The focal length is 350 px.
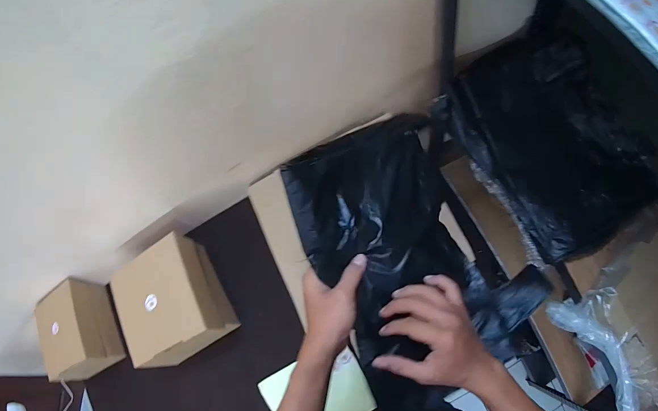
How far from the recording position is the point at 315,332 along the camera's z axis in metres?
0.357

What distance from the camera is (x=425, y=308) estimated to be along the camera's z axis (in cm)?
36.7

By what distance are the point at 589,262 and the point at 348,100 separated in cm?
56.1

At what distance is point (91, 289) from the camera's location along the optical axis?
750mm

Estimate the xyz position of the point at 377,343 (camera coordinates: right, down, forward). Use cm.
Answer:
(5.8, 16.4, 39.2)

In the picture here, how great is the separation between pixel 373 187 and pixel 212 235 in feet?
1.615

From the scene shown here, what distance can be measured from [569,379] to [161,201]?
1111mm

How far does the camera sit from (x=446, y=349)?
331 millimetres

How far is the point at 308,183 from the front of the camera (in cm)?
35.6

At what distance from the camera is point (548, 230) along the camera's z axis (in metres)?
0.514

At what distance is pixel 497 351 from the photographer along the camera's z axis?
42.7 centimetres

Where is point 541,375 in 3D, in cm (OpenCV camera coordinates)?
(76.2, 60.2, 96.8)

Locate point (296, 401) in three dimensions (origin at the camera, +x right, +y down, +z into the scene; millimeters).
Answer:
(-38, 215, 341)

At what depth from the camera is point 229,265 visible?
2.547 feet

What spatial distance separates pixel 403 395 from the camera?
1.312ft

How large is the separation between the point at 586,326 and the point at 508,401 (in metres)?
0.248

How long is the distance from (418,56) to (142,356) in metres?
0.779
